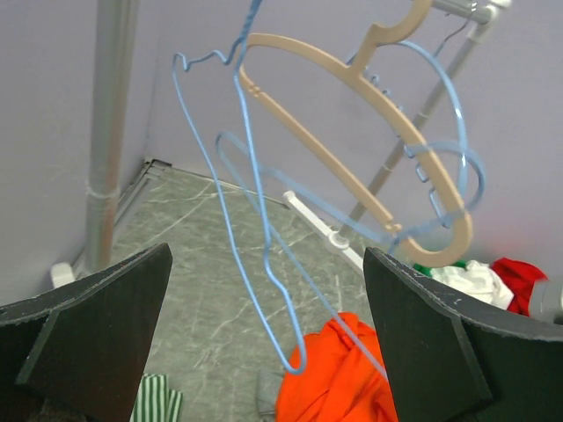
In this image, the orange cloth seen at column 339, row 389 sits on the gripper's right.
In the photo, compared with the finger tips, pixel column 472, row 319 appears lower.
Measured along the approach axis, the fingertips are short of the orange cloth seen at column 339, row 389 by 0.04 metres.
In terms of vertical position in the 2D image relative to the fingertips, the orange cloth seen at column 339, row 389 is further down.
